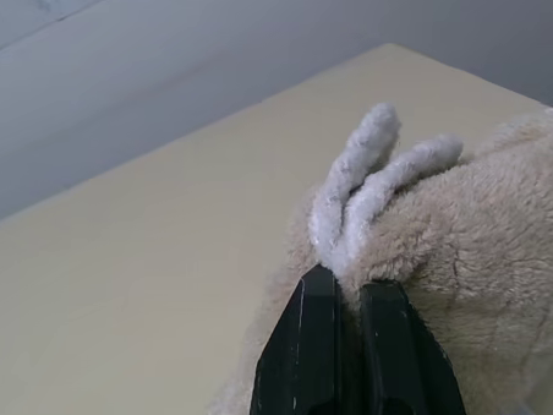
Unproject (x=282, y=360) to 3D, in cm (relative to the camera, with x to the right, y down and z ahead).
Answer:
(0.1, 3.0, 9.3)

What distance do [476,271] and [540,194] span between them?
26 millimetres

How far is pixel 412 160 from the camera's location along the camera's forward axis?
0.133 m

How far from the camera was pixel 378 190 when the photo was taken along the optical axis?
12.9cm

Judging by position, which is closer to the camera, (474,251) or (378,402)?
(378,402)

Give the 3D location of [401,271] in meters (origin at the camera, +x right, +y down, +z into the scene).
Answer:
(0.032, 0.017, 0.123)

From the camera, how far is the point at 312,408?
0.255 feet

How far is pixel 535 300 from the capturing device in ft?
0.425

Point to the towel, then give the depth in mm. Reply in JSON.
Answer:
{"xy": [485, 241], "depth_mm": 123}

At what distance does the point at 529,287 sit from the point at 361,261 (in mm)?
48

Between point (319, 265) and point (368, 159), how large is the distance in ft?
0.108

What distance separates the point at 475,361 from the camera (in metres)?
0.137

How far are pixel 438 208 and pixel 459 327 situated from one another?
0.035m

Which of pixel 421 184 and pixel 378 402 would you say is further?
pixel 421 184

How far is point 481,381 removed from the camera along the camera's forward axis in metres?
0.140

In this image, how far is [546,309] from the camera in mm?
131

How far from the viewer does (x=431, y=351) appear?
9.2 centimetres
